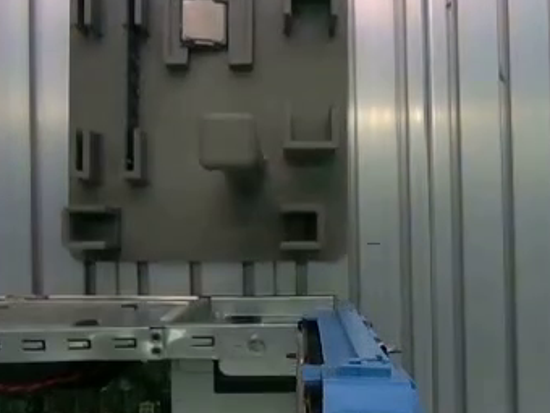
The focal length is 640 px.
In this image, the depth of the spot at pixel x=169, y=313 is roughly fifteen inches.
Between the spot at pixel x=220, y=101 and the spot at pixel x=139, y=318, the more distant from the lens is the spot at pixel x=220, y=101.
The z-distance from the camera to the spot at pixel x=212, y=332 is twelve inches.
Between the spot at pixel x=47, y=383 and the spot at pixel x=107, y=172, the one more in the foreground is the spot at pixel x=47, y=383.
